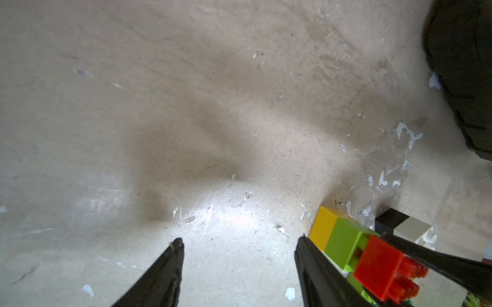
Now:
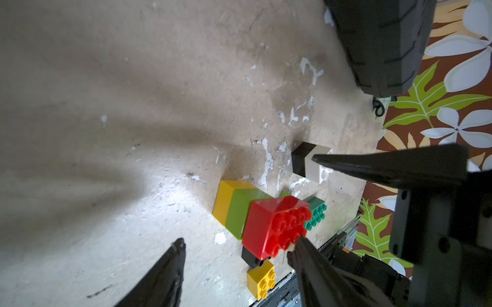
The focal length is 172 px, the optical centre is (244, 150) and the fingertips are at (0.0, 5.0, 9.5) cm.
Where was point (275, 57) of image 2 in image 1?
[371, 124]
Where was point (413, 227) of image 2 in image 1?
out of view
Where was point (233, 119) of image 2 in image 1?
[322, 181]
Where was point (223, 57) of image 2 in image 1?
[323, 129]
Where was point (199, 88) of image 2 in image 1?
[300, 154]
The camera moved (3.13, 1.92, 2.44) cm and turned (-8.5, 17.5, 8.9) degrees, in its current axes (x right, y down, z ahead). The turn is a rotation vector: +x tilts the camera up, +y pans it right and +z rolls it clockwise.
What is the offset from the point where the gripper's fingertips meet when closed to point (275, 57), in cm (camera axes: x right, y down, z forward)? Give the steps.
Same point in image 1: (371, 124)
Lens distortion: small, but non-square pixels can throw off triangulation
Depth by eye ~ 16.6 cm
Right of the camera ~ 3.1 cm
Down from the camera ~ -8.5 cm
Offset = (right, down, depth) - fingertips = (3.1, -8.5, 16.6) - (0.0, 5.0, 9.5) = (3.1, -13.5, 7.1) cm
Would the fingertips close on that exact spot? no
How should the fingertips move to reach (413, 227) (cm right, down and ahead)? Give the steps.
Same point in image 1: out of view, so can't triangulate
Depth by eye ~ 12.5 cm
Right of the camera ~ 12.4 cm
Down from the camera ~ 5.2 cm
Offset = (right, down, depth) - fingertips = (12.4, 5.2, 12.5) - (0.0, 5.0, 9.5) = (12.4, 0.2, 3.0) cm
Would the fingertips close on that exact spot? no
